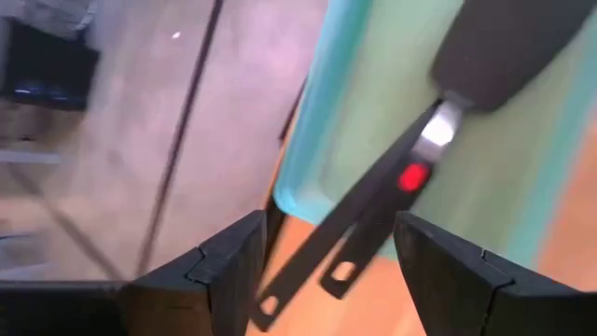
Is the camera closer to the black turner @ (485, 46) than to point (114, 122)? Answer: Yes.
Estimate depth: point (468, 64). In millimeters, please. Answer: ~231 mm.
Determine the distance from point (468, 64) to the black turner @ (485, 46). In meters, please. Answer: ~0.017 m.
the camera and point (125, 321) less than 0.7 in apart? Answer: No.
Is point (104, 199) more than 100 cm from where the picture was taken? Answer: Yes.
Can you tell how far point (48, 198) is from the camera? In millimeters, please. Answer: ~2578 mm.
